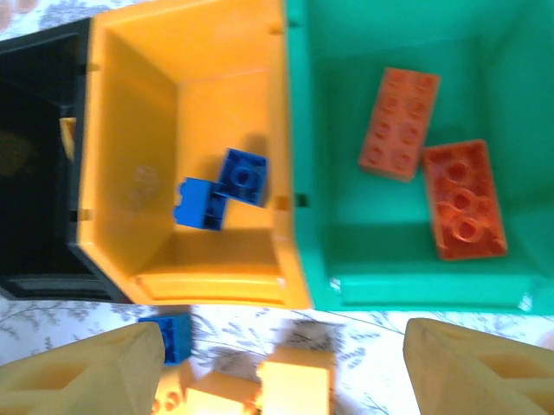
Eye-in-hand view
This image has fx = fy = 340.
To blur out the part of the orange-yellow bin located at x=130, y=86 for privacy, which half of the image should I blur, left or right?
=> left
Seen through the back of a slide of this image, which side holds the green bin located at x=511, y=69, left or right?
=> left
